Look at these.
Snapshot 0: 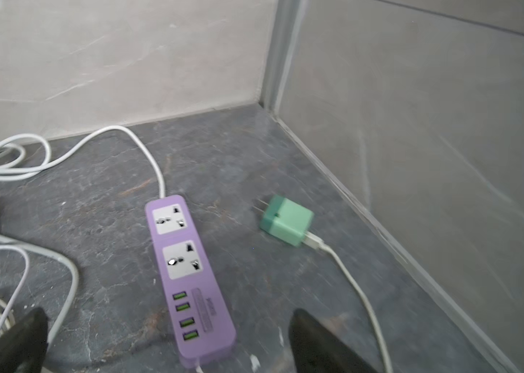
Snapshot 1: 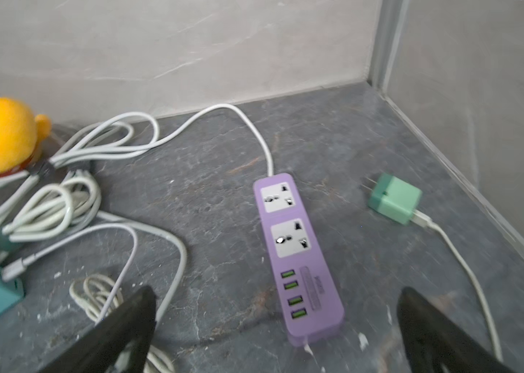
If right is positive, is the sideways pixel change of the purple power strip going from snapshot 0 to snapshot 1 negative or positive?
positive
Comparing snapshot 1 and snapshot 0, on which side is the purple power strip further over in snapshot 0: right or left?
left
